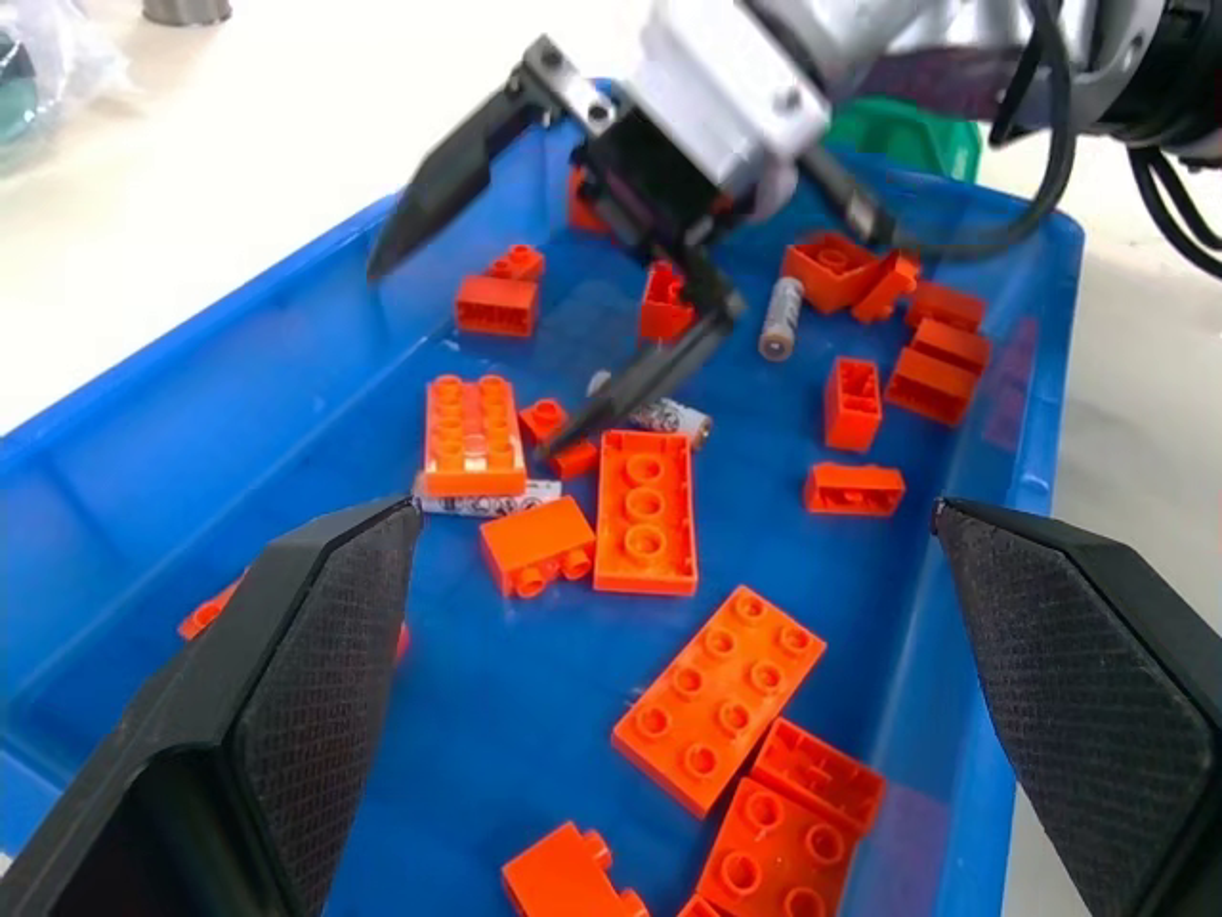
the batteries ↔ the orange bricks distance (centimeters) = 11.1
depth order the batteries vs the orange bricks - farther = batteries
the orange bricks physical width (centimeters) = 2.8
